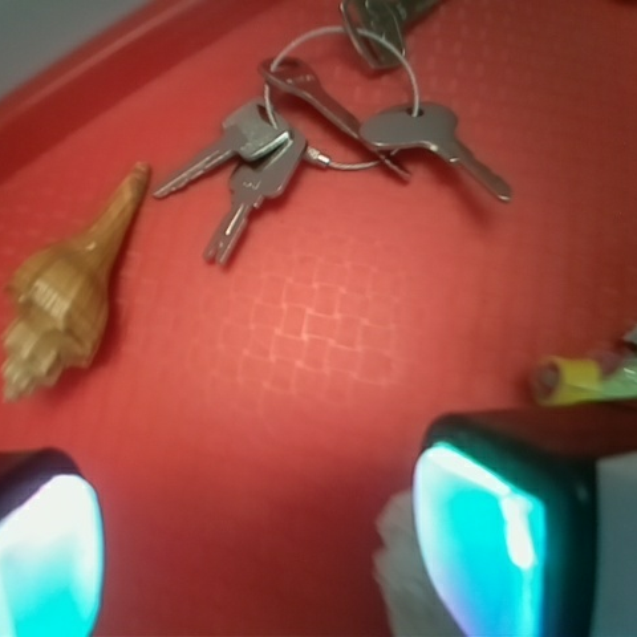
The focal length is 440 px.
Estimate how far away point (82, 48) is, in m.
0.149
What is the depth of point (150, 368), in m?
0.137
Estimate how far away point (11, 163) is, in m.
0.156
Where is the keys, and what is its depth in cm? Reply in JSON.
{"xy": [316, 93], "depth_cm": 14.2}
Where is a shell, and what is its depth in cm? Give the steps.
Position in the image: (65, 299)
Endpoints: (19, 265), (108, 292)
Size in pixels = √((108 − 19)² + (292 − 265)²) = 93 px
Real size ≈ 2.5 cm
Depth = focal length × real size ÷ size in pixels = 440 × 2.5 ÷ 93 = 11.8 cm
